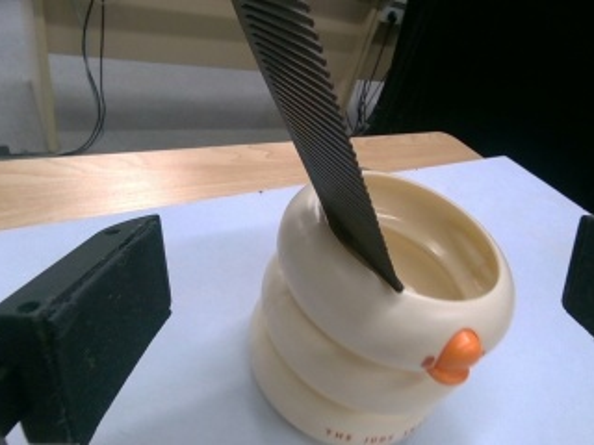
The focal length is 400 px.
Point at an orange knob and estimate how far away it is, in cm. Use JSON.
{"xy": [453, 356], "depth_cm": 13.5}
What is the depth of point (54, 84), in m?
1.647
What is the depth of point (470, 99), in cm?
133.2
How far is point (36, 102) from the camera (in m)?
1.575
